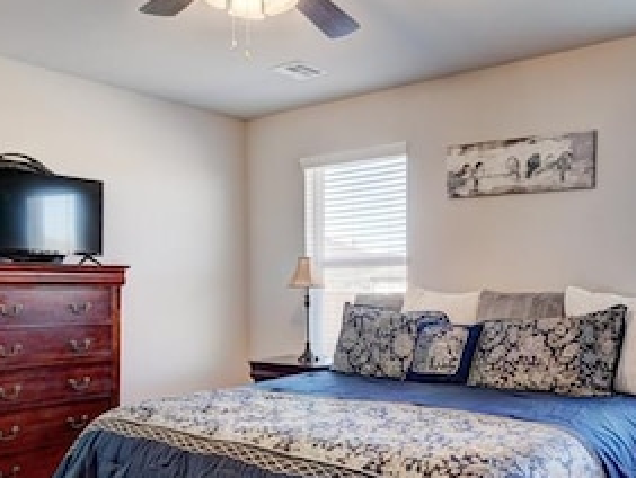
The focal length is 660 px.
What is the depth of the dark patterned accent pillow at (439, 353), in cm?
330.5
